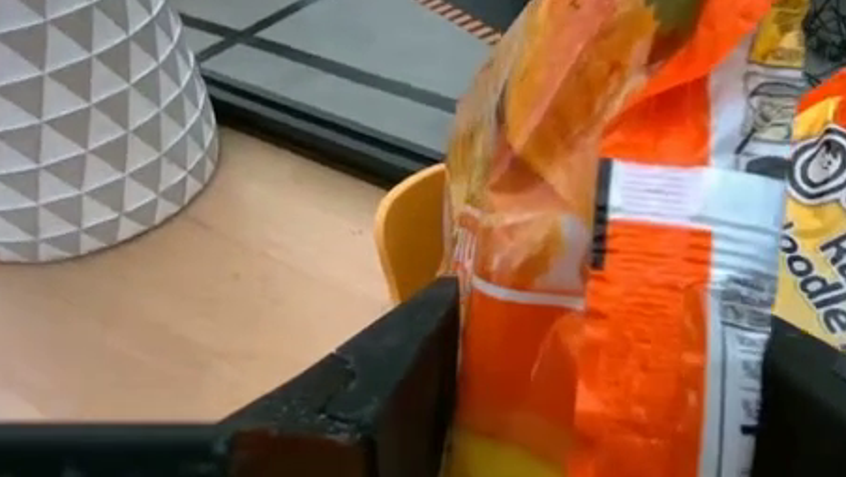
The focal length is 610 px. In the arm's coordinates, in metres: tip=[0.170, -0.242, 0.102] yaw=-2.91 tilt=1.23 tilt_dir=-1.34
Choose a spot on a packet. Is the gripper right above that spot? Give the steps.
Packet: pixel (623, 117)
Spot straight below the gripper: (562, 299)
Offset right in the picture ≈ 0.004 m
Offset up in the picture ≈ -0.007 m, after correcting for the viewing angle (in raw pixels, the point is above the landing spot)
Picture right, in the arm's axes = (cos(yaw), sin(yaw)) = (cos(-2.91), sin(-2.91)) = (-0.973, -0.230)
Picture up, in the arm's axes = (-sin(yaw), cos(yaw)) = (0.230, -0.973)
Move = offset right * picture right + offset up * picture up = 0.004 * (-0.973, -0.230) + (-0.007) * (0.230, -0.973) = (-0.006, 0.006) m
New position = tip + move = (0.170, -0.242) + (-0.006, 0.006) = (0.164, -0.236) m
Distance to move = sqrt((-0.006)^2 + 0.006^2) = 0.008 m
Lined up (within 0.02 m)? 0.008 < 0.02, so yes
